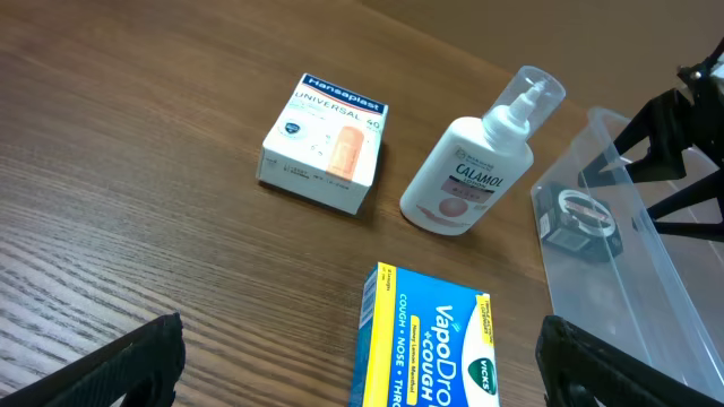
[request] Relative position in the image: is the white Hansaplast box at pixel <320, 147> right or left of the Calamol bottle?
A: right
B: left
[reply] B
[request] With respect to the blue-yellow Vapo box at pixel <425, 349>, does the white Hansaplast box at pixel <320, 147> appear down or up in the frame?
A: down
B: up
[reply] B
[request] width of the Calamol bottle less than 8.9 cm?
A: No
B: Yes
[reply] B
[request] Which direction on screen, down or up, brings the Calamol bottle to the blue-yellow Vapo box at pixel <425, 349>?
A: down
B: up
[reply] A
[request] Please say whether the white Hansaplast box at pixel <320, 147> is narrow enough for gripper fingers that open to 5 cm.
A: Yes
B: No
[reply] B
